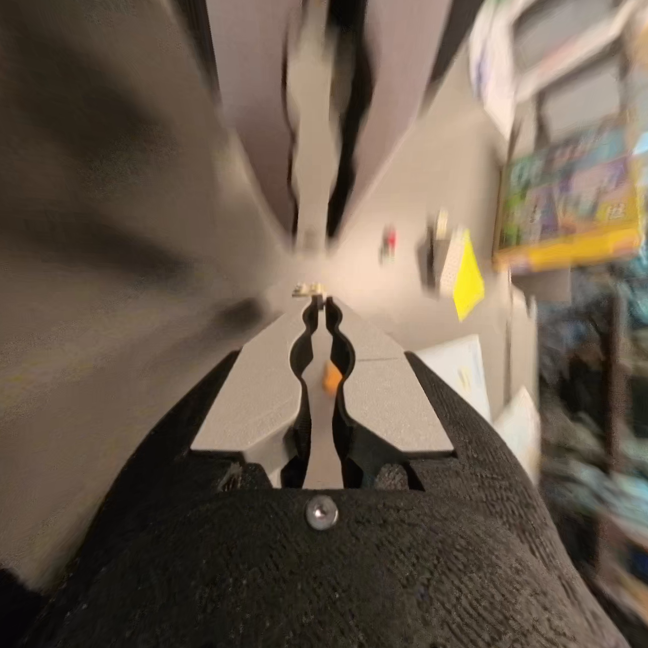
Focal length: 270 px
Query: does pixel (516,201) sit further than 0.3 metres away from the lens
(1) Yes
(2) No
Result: 1
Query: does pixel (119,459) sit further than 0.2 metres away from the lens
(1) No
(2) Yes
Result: 1
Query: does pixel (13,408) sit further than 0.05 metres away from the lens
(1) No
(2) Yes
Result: 2
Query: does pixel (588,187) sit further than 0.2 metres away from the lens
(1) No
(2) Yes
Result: 2
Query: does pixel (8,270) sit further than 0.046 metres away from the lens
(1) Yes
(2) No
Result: 1
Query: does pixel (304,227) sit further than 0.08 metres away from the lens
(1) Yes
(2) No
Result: 1
